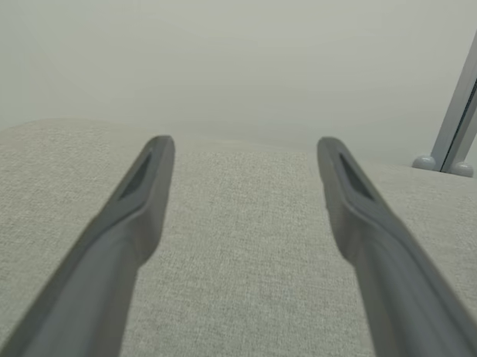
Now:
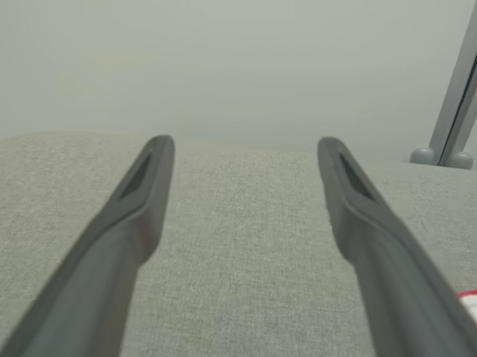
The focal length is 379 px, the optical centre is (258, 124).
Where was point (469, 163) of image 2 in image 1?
[470, 172]
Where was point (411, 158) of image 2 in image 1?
[412, 165]
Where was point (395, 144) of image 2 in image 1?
[397, 150]
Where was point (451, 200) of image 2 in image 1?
[444, 201]
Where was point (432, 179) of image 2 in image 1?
[428, 182]
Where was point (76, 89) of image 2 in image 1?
[92, 81]
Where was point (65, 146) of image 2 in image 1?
[81, 131]
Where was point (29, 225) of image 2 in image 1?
[48, 198]
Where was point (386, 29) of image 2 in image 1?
[393, 38]
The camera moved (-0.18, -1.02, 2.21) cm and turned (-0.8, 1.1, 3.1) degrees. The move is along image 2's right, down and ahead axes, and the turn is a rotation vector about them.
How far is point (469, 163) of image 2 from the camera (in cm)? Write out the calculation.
Same point in image 1: (470, 172)
Lens distortion: small
Corrected for the turn = (470, 172) rotated by (0.8, -1.1, -3.1) degrees = (462, 155)
Parallax in y = 155 − 163 = -8 px, too small to triangulate
Estimated depth ≈ 70.4 cm
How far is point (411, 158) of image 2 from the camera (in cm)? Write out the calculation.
Same point in image 1: (412, 165)
Lens distortion: small
Corrected for the turn = (412, 165) rotated by (0.8, -1.1, -3.1) degrees = (405, 151)
Parallax in y = 151 − 158 = -7 px, too small to triangulate
Estimated depth ≈ 71.6 cm
